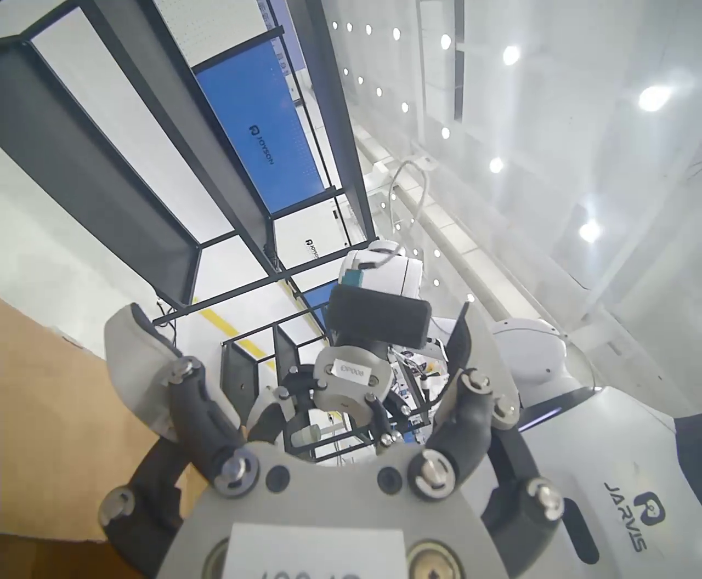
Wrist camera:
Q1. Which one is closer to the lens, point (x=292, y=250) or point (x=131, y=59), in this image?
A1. Should be point (x=131, y=59).

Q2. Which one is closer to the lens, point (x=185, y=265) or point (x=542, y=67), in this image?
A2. Should be point (x=185, y=265).

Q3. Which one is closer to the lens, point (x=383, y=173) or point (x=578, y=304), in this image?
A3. Should be point (x=578, y=304).

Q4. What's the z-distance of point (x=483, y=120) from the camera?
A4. It's roughly 12.8 ft from the lens.

